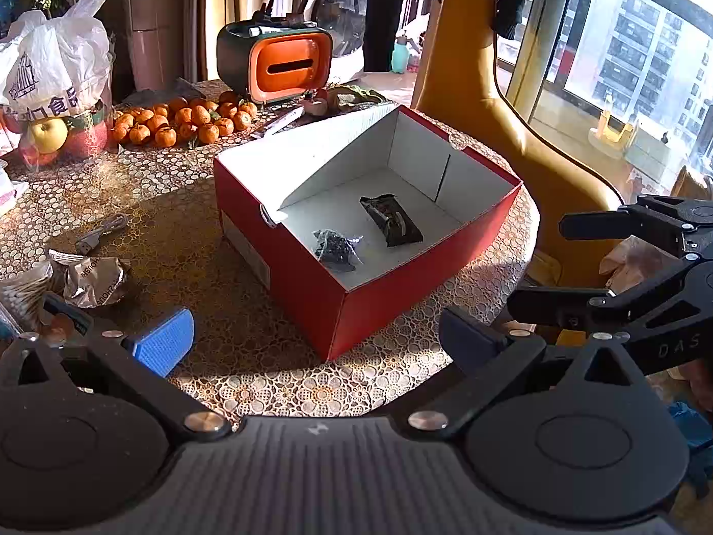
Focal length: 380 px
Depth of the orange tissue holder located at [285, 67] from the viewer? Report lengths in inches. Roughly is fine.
26
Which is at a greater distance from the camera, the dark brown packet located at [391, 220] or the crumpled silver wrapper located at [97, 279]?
dark brown packet
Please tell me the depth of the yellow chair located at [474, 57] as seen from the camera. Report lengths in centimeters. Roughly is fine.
76
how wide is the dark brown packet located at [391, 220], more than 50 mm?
nope
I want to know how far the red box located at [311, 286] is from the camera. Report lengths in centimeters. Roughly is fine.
30
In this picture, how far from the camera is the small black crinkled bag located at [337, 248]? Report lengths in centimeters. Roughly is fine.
41
